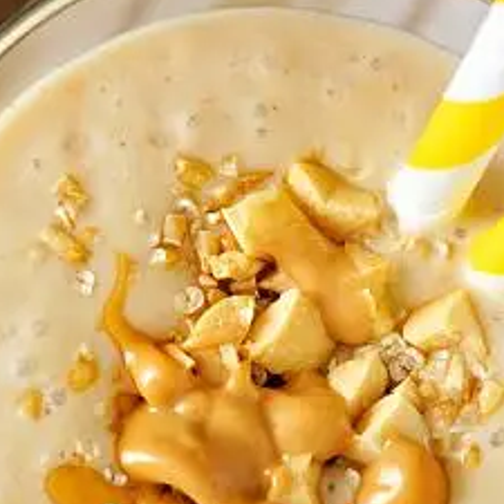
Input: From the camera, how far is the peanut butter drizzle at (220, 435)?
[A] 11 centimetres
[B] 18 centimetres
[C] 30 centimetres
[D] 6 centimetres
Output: C
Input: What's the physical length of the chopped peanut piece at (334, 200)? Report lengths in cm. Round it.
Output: 1 centimetre.
